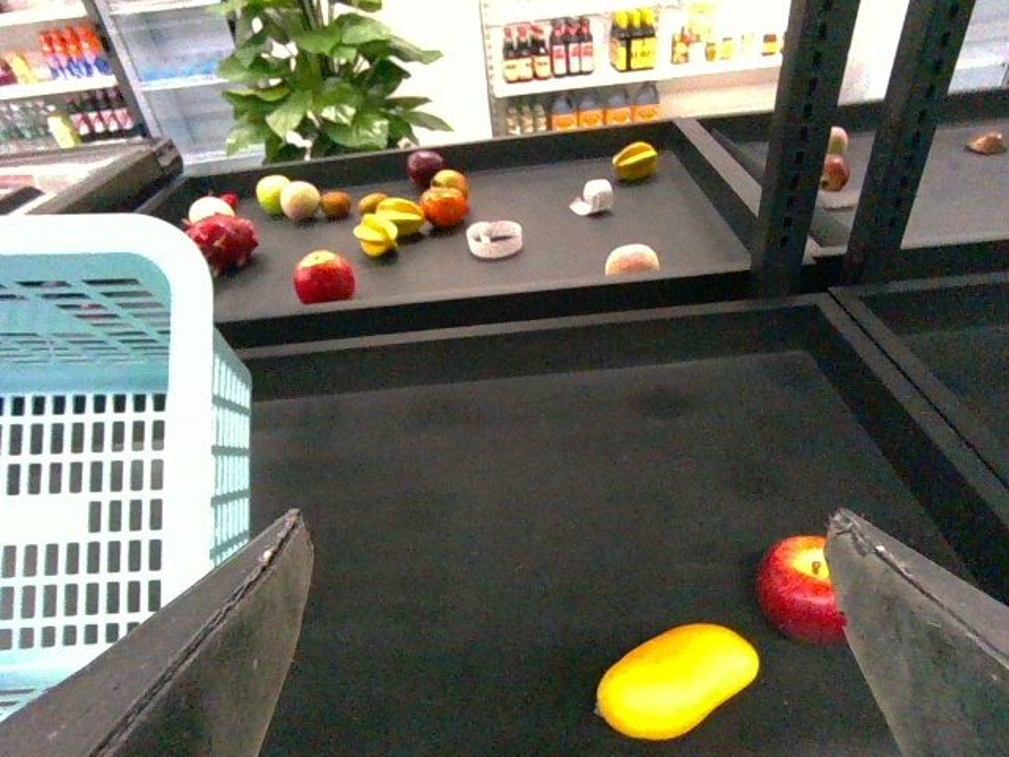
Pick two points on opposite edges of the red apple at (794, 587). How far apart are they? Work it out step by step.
Real size ≈ 7.7 cm
Opposite edges: (783, 537), (808, 642)
Size in the image = √((808 − 783)² + (642 − 537)²) = 108 px
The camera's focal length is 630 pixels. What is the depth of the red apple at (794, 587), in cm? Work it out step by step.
Depth = focal length × real size ÷ size in the image = 630 × 7.7 ÷ 108 = 44.9 cm
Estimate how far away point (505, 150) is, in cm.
141.5
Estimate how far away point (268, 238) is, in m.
1.228
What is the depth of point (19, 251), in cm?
27.5
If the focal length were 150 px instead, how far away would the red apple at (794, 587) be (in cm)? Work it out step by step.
Depth = focal length × real size ÷ size in the image = 150 × 7.7 ÷ 108 = 10.7 cm
